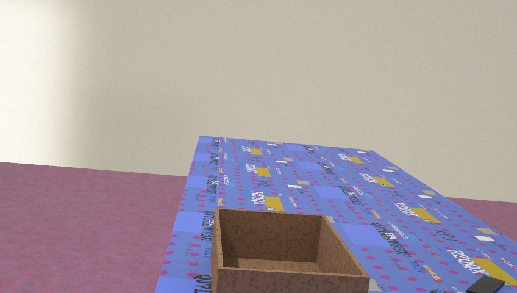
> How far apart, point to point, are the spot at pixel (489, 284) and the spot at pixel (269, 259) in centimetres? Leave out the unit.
32.0
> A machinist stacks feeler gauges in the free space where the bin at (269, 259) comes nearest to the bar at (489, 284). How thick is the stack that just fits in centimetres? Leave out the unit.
19.4
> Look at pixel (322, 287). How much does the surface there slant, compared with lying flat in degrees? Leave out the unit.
90
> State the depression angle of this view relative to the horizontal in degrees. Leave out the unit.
9
